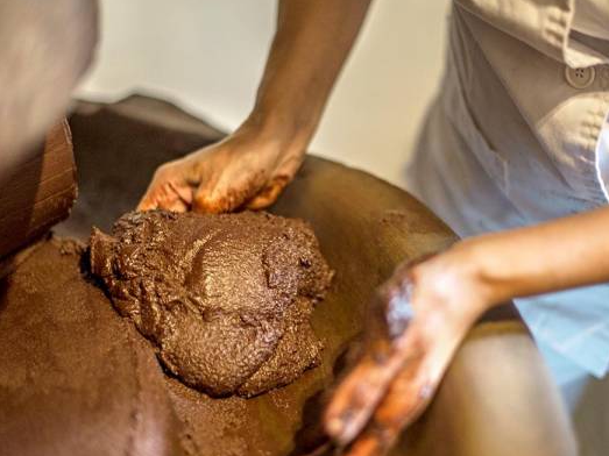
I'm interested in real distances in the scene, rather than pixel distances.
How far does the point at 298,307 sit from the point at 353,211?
0.45ft

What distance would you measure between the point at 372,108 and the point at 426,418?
1.16m

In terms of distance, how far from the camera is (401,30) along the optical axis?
1761 millimetres

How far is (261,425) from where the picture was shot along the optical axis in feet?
2.58

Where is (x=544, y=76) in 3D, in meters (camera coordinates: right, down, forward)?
(0.25, -0.16, 0.82)

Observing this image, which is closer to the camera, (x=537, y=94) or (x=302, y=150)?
(x=537, y=94)

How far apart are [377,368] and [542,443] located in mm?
154

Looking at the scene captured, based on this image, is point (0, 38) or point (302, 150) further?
point (302, 150)

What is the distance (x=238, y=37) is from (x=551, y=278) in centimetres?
132

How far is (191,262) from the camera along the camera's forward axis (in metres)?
0.82

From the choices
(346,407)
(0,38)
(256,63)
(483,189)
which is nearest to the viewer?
(0,38)

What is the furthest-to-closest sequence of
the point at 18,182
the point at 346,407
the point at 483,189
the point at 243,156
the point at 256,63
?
the point at 256,63 → the point at 483,189 → the point at 243,156 → the point at 18,182 → the point at 346,407

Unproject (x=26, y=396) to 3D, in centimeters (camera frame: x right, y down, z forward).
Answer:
(-25, 15, 74)

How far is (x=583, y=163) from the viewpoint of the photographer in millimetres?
830

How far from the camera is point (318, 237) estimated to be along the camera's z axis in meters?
0.93

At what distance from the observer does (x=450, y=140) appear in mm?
1157

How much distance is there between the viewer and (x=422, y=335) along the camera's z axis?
64 centimetres

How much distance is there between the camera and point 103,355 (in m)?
0.77

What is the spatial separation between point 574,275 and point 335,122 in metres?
1.19

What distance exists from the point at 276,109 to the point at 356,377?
16.9 inches

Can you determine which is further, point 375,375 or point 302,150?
point 302,150

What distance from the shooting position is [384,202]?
907 millimetres

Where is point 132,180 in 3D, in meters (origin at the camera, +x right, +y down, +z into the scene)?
(-0.22, -0.06, 1.04)
